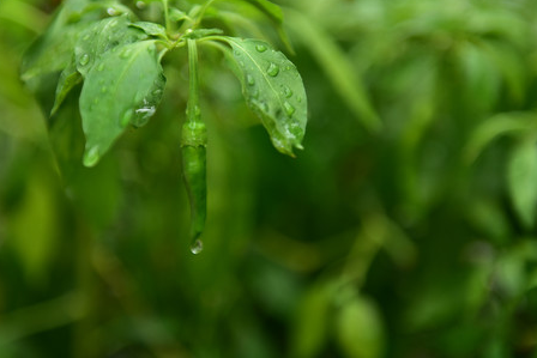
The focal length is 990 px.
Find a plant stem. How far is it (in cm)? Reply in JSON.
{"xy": [193, 84], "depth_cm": 35.3}
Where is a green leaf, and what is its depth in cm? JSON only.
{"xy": [119, 93], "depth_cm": 33.0}
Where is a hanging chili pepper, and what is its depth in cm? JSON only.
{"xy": [195, 155], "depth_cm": 34.7}
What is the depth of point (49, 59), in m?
0.40
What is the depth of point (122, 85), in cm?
33.1
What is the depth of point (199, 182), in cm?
34.5
